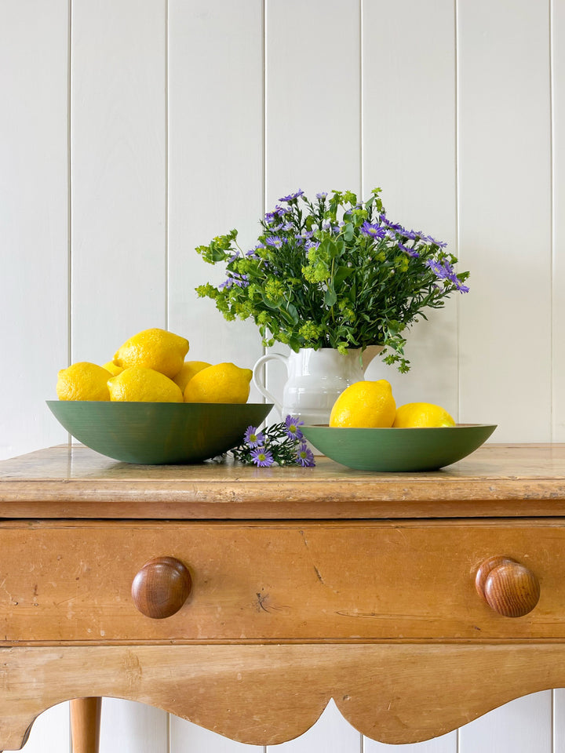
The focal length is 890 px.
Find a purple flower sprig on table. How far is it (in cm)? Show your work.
Pixel: (275, 445)
Opposite edges: (231, 451), (306, 444)
Span in pixels = sqrt((306 - 231)^2 + (451 - 444)^2) = 75 px
True span ≈ 8.3 cm
Depth = focal length * true span / span in pixels = 890 * 8.3 / 75 = 98.5 cm
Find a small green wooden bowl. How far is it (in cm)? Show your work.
Pixel: (158, 428)
Opposite edges: (58, 420), (257, 425)
Span in pixels = sqrt((257 - 58)^2 + (425 - 420)^2) = 199 px
True span ≈ 21.2 cm
Depth = focal length * true span / span in pixels = 890 * 21.2 / 199 = 94.8 cm
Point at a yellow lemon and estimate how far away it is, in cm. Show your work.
Pixel: (154, 351)
Opposite edges: (115, 354), (187, 351)
Span in pixels = sqrt((187 - 115)^2 + (354 - 351)^2) = 72 px
True span ≈ 8.1 cm
Depth = focal length * true span / span in pixels = 890 * 8.1 / 72 = 100.1 cm
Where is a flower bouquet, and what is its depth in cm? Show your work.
Pixel: (333, 275)
Opposite edges: (196, 249), (464, 280)
Span in pixels = sqrt((464 - 196)^2 + (280 - 249)^2) = 270 px
True span ≈ 33.3 cm
Depth = focal length * true span / span in pixels = 890 * 33.3 / 270 = 109.8 cm
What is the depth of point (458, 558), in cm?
85.3
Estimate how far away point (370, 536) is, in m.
0.852
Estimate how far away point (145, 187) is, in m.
1.291
